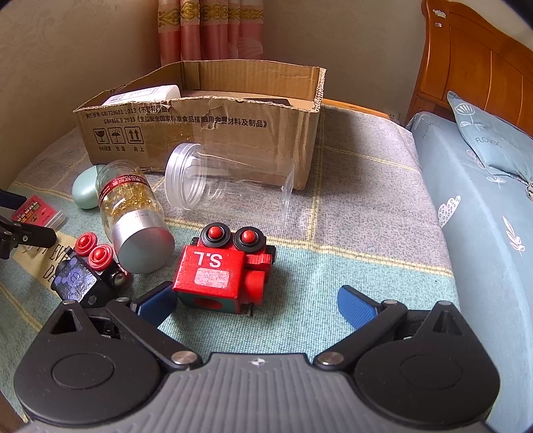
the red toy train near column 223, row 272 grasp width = 5 cm
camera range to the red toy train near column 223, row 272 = 13 cm
